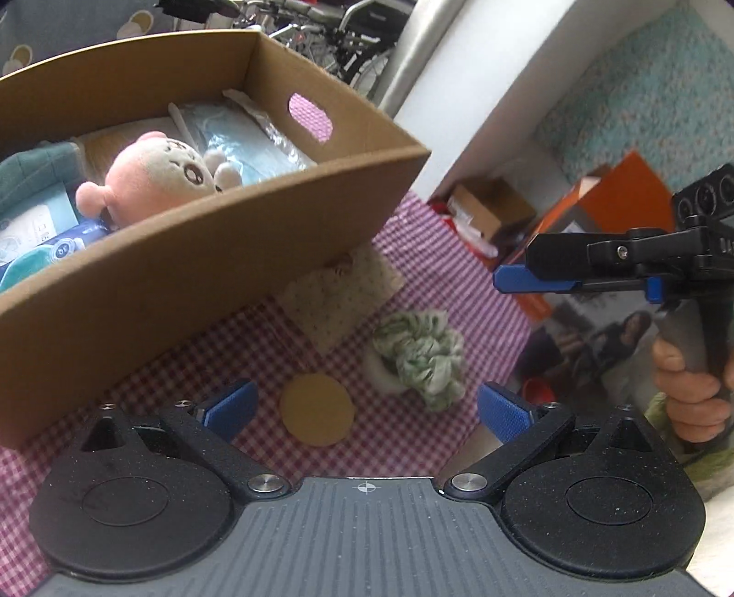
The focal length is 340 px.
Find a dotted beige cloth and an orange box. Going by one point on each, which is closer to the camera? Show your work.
Dotted beige cloth: at (339, 293), depth ≈ 27.9 cm
Orange box: at (628, 193), depth ≈ 51.8 cm
Compare the depths: 27.9 < 51.8
Closer to the camera: dotted beige cloth
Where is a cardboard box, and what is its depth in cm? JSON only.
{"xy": [192, 257], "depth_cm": 14.7}
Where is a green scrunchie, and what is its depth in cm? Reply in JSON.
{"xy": [417, 357], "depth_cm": 23.5}
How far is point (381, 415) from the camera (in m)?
0.240
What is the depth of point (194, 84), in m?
0.297
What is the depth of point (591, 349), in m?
0.787
